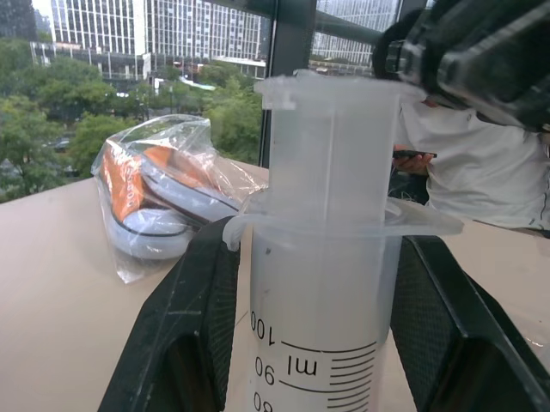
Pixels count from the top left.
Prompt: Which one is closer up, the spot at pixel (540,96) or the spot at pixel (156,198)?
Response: The spot at pixel (540,96)

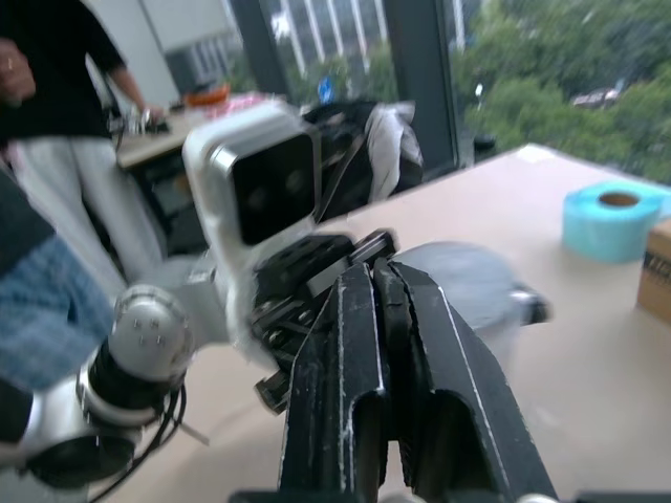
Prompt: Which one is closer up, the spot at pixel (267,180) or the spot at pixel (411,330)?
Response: The spot at pixel (411,330)

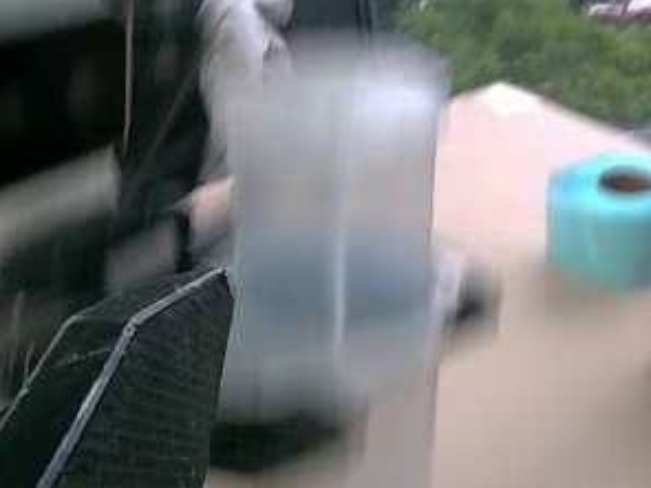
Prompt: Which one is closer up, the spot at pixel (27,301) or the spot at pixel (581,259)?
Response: The spot at pixel (27,301)

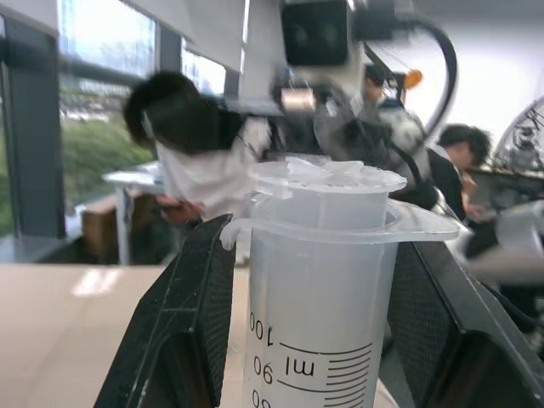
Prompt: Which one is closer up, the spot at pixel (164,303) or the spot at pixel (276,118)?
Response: The spot at pixel (164,303)

